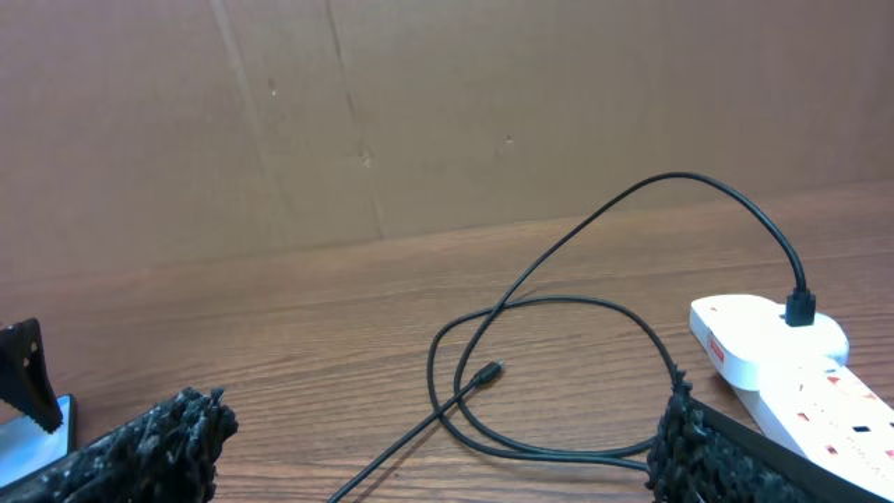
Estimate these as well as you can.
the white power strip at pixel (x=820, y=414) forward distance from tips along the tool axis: 12.3 centimetres
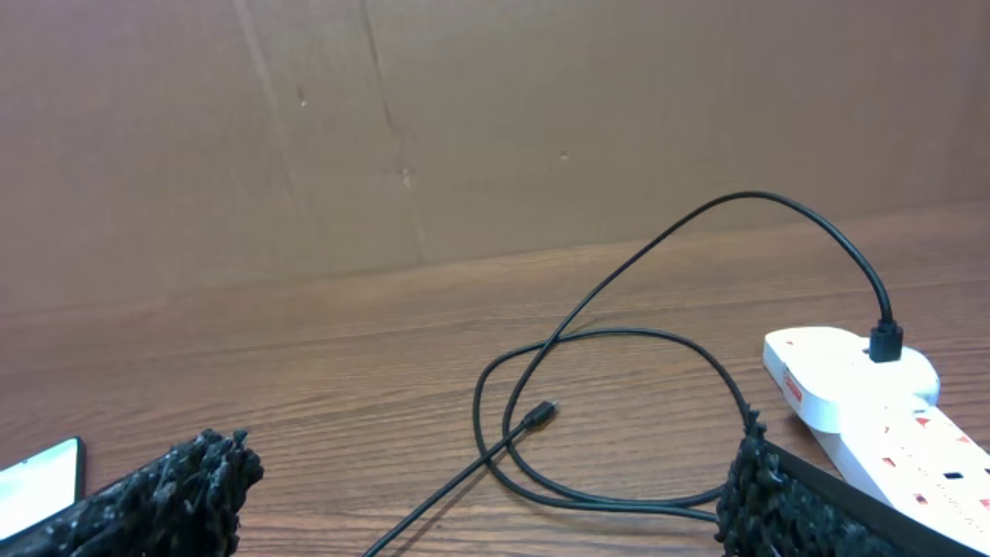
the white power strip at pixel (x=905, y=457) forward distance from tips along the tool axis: 12.4 centimetres
